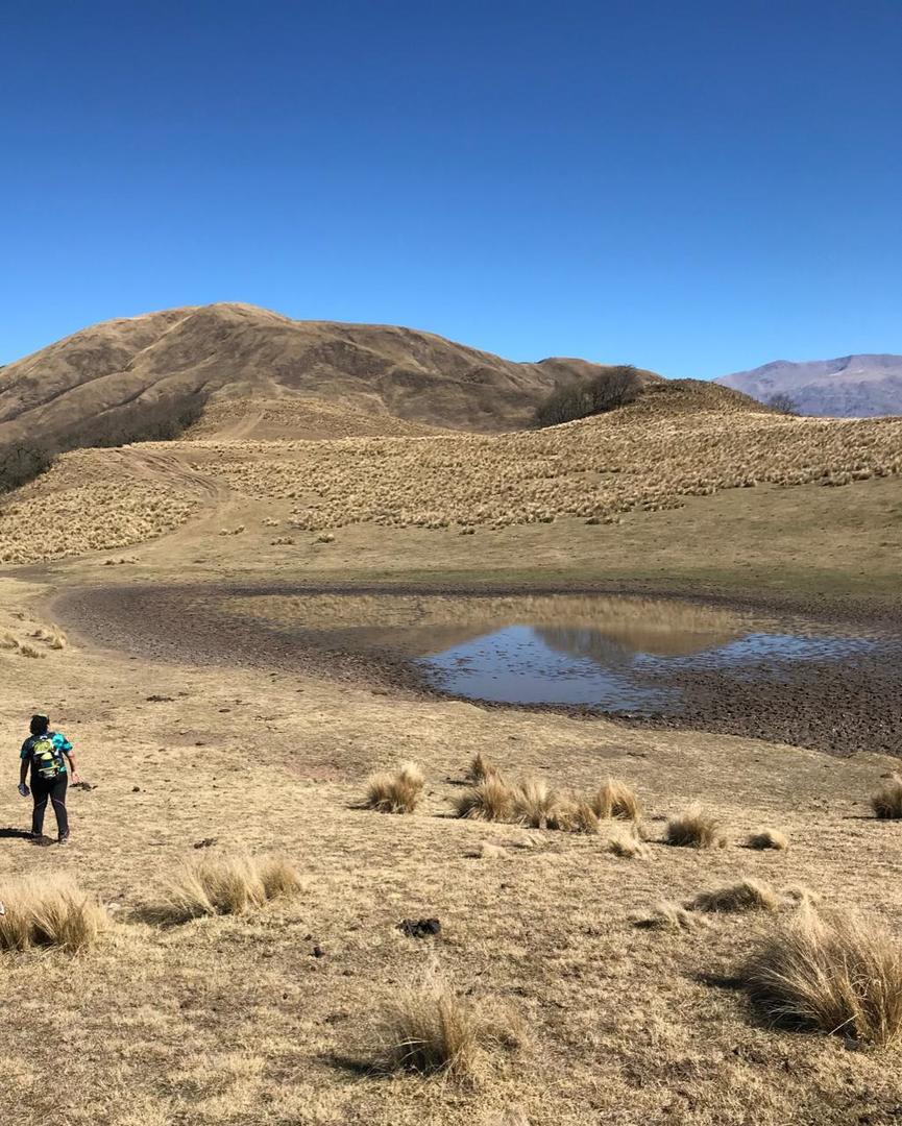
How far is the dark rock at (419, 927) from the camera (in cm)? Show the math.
Edges: (398, 929), (441, 926)
Real size ≈ 34.2 cm
Size in the image = √((441 − 398)² + (929 − 926)²) = 43 px
Focal length ≈ 820 px
Depth = focal length × real size / size in the image = 820 × 34.2 / 43 = 652.2 cm
